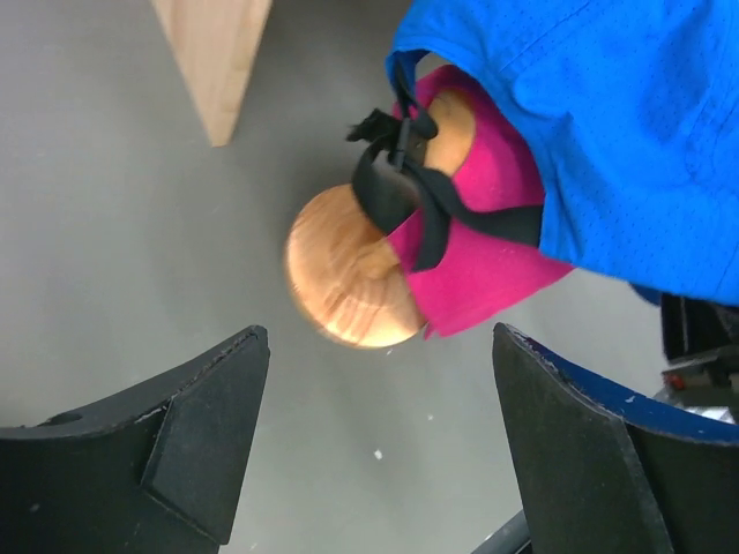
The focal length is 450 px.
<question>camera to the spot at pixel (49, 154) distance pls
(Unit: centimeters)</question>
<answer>33.8 cm</answer>
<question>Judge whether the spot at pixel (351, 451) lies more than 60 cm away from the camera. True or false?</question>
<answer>false</answer>
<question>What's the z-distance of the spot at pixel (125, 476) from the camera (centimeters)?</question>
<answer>6.7 cm</answer>
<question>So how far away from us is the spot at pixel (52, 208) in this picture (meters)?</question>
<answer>0.330 m</answer>
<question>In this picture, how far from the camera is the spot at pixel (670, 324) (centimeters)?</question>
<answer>26.8 cm</answer>
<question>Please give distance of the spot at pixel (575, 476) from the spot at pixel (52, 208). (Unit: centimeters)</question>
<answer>38.0 cm</answer>
